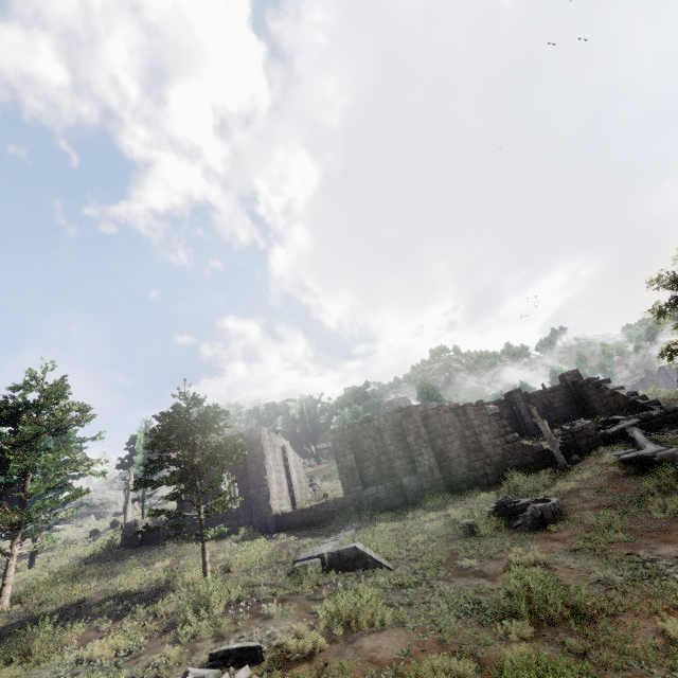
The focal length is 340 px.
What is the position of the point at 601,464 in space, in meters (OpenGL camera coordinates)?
(12.88, -6.17, -16.66)

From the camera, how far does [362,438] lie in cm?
2328

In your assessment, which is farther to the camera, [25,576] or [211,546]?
[25,576]

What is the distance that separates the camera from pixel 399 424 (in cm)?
2298

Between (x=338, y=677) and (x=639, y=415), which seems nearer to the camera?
(x=338, y=677)

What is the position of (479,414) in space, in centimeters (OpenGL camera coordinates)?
(910, -491, -2198)

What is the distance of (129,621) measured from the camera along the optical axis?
10180mm

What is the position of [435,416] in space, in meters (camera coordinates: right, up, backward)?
(6.46, -5.19, -22.58)

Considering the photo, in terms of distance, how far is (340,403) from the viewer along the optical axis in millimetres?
67062

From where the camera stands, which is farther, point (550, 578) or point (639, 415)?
point (639, 415)

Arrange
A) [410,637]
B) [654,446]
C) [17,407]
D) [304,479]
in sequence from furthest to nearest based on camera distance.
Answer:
[304,479] > [17,407] > [654,446] > [410,637]

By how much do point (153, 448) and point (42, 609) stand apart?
23.9ft

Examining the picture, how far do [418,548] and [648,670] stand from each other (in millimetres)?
8354

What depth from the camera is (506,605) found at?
7938 mm

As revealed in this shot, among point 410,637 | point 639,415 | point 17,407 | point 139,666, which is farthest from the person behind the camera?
point 639,415

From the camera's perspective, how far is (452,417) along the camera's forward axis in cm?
2231

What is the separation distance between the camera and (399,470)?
2200 cm

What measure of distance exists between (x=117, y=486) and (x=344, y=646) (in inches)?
3387

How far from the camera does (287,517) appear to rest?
22000mm

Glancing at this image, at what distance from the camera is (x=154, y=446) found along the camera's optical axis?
1398 centimetres

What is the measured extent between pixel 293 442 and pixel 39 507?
49.9 meters

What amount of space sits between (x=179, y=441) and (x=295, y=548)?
7667mm

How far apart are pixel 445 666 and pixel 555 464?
1773cm
